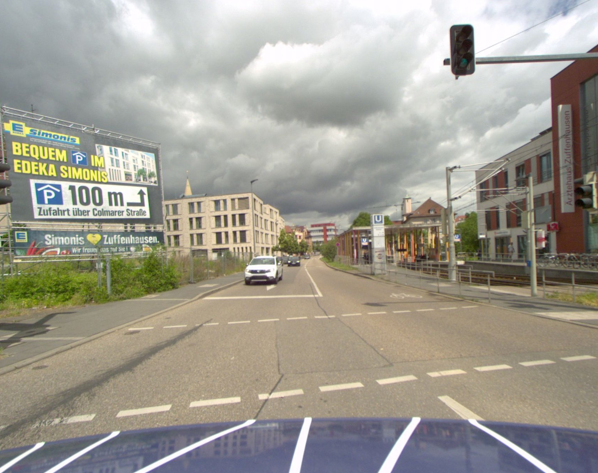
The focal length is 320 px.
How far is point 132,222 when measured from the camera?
52.4 ft

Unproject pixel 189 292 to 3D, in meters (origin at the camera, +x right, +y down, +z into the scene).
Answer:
(-4.82, 2.48, 14.12)

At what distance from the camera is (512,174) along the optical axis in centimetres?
3627

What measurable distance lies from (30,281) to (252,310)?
27.6 ft

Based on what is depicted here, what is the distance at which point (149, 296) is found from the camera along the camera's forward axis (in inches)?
519

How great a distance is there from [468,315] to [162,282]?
11.9 meters

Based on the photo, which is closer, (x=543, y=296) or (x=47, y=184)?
(x=543, y=296)

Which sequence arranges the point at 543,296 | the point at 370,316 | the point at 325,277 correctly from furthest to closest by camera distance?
the point at 325,277
the point at 543,296
the point at 370,316

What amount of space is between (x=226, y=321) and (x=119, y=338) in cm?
242

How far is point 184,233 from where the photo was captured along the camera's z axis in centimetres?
6900

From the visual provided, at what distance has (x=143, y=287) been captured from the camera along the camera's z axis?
42.3 feet

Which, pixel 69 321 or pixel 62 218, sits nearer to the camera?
pixel 69 321

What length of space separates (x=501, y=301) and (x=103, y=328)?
11.5m

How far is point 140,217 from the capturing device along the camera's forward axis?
53.3 feet

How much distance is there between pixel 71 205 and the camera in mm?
14082

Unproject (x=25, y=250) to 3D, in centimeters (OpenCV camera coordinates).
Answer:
(-1072, 59, 1290)

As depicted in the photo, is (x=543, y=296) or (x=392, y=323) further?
(x=543, y=296)

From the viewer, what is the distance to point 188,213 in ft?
226

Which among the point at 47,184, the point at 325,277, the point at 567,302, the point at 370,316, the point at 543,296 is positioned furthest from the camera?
the point at 325,277

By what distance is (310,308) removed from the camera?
32.0ft

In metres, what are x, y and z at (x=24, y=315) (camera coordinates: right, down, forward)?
(-7.93, 2.31, 9.38)

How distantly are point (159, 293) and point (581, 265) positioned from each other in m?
24.3

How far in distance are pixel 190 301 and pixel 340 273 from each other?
16320 mm
